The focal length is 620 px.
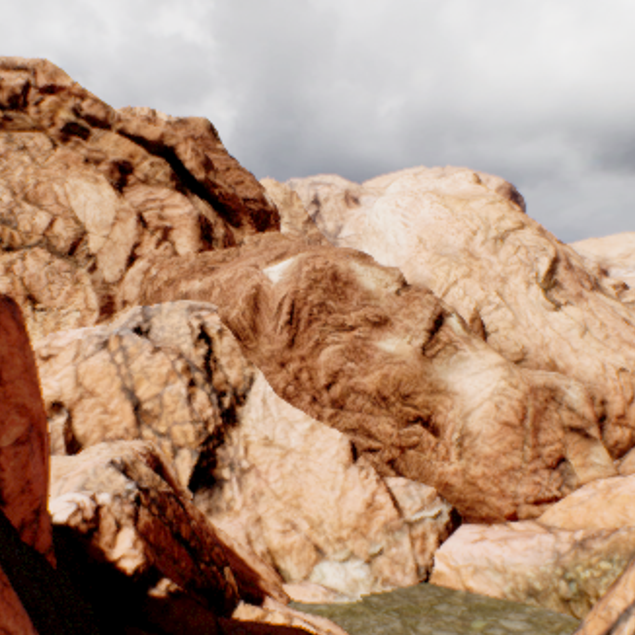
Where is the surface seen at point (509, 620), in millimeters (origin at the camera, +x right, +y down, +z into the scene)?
(6378, 10187, 20977)

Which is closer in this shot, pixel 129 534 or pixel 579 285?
pixel 129 534

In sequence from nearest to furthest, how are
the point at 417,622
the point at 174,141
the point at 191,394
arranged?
the point at 417,622 → the point at 191,394 → the point at 174,141

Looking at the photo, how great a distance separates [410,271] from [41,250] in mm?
21597

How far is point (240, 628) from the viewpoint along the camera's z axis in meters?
15.3

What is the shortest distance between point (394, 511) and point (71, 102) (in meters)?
35.9

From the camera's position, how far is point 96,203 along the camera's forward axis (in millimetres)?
38460

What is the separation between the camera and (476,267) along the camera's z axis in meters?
35.9

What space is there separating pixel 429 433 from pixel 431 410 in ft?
3.44

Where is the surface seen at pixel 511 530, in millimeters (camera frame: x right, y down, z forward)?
(8109, 9053, 26611)

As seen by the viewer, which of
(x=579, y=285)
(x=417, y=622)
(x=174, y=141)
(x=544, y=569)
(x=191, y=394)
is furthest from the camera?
(x=174, y=141)

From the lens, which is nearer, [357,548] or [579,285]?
[357,548]

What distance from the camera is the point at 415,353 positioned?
28.5 meters

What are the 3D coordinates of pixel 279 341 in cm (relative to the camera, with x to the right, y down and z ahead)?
(-185, 119, 2916)

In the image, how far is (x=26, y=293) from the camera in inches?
1323

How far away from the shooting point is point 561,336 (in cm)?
3334

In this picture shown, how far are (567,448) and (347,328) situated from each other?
11.2m

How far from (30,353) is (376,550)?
18.1 meters

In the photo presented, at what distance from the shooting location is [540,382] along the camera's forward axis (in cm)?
2933

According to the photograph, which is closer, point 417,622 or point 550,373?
point 417,622

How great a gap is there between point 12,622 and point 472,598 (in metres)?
19.9

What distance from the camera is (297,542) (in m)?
24.1

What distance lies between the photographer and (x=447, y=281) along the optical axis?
1432 inches
